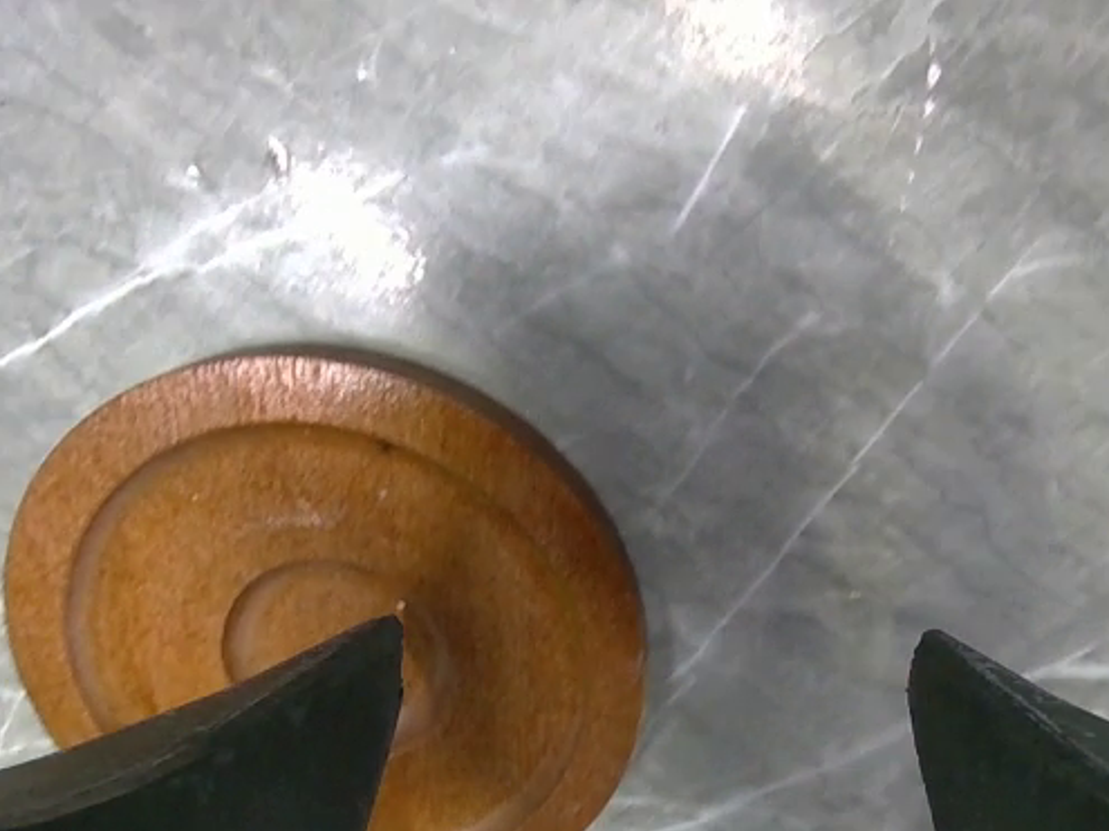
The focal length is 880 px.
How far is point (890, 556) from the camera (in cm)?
15.5
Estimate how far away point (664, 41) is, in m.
0.124
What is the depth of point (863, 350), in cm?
14.1
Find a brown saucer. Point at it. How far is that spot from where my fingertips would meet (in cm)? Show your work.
Where the fingertips would meet: pixel (651, 645), depth ≈ 14.9 cm
Brown saucer: pixel (258, 502), depth ≈ 14.2 cm
Ahead = object depth - fingertip depth = 14.2 - 14.9 = -0.7 cm
Right of the fingertips ≈ -6.4 cm
Down from the fingertips ≈ -2.4 cm
Total distance = √(ahead² + right² + down²) = √((-0.7)² + (-6.4)² + (-2.4)²) = 6.9 cm
